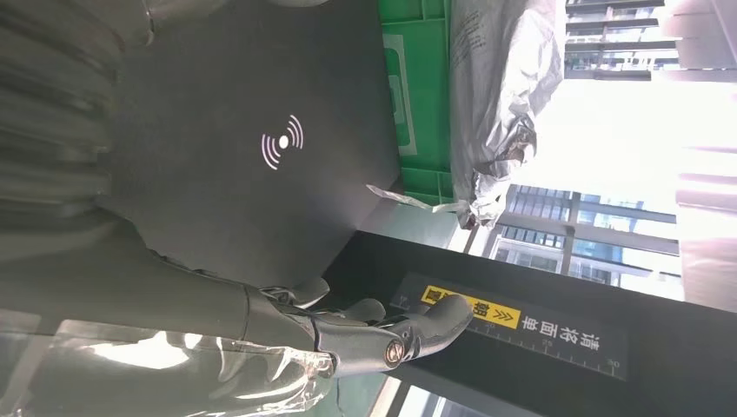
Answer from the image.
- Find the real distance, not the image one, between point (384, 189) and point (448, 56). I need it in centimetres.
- 18.3 cm
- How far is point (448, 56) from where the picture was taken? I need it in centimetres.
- 41.2 cm
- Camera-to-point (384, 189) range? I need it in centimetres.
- 50.5 cm
